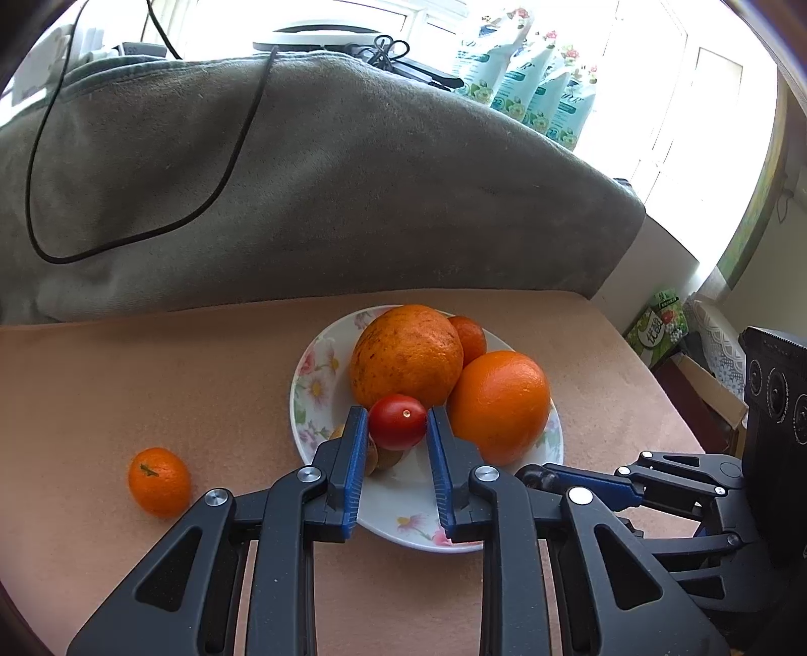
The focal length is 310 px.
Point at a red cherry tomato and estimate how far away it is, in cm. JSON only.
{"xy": [396, 422], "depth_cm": 11.7}
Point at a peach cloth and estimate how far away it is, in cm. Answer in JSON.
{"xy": [197, 383], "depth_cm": 17.2}
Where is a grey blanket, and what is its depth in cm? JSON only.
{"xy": [368, 178], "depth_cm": 17.6}
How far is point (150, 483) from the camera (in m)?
0.10
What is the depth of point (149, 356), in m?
0.17
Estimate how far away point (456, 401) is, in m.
0.17
